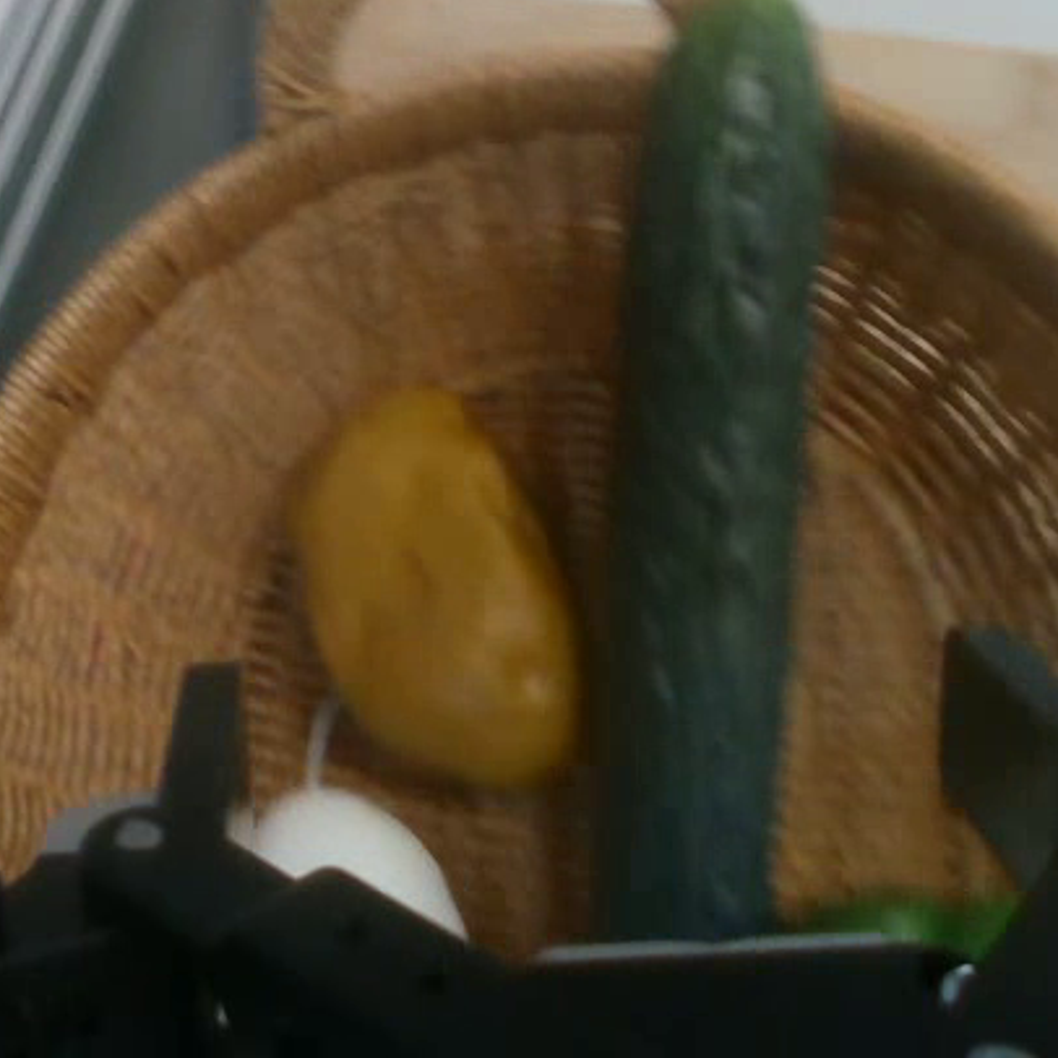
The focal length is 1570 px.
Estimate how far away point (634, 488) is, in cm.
31.3
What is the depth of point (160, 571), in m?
0.39
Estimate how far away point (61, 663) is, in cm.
37.1
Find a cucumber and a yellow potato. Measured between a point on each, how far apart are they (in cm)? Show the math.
Cucumber: at (723, 459), depth ≈ 30.3 cm
Yellow potato: at (433, 590), depth ≈ 33.5 cm
Offset in the image plane ≈ 6.0 cm
Depth offset = 33.5 - 30.3 = 3.2 cm
Straight-line distance = √(offset in the image plane² + depth offset²) = √(6.0² + 3.2²) = 6.8 cm
